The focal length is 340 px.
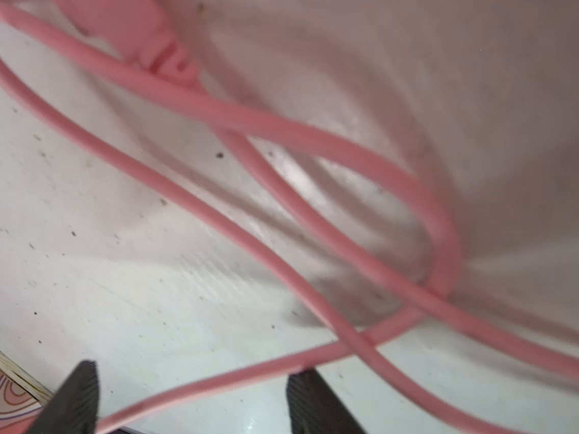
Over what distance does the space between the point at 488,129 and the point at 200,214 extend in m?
0.06

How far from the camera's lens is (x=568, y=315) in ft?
0.26

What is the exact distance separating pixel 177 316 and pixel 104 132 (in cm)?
8.3

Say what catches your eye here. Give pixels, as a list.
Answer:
- pink cord (252, 121)

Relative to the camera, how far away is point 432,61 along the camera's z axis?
0.176 ft

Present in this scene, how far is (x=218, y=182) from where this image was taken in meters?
0.08

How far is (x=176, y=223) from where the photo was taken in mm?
97

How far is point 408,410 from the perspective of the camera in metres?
0.12

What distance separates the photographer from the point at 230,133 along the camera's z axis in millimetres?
68

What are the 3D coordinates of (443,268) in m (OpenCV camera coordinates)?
(0.028, 0.009, 0.079)

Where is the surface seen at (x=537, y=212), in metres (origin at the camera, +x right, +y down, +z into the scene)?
(0.037, -0.001, 0.067)

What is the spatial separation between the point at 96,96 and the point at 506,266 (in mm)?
89

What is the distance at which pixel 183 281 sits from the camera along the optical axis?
0.12 metres

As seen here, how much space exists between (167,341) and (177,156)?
0.11 m

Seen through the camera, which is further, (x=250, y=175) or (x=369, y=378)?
(x=369, y=378)

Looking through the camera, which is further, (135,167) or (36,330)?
(36,330)

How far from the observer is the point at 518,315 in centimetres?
8.4
